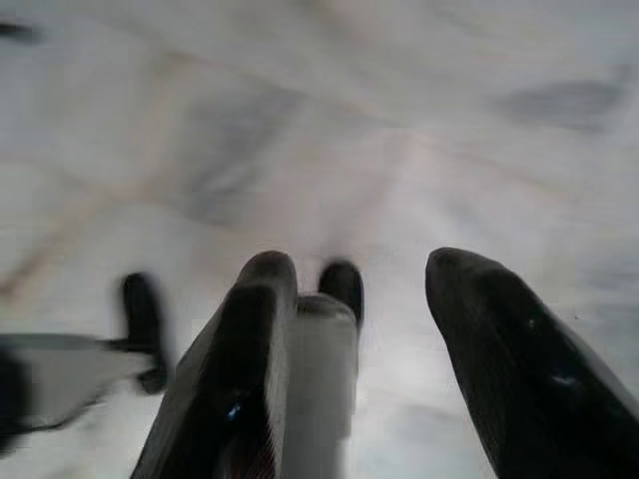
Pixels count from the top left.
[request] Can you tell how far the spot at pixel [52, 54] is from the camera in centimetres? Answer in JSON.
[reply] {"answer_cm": 71.3}
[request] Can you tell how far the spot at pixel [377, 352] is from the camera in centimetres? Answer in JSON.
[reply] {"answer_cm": 61.5}
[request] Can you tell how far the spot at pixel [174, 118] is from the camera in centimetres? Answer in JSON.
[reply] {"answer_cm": 69.5}
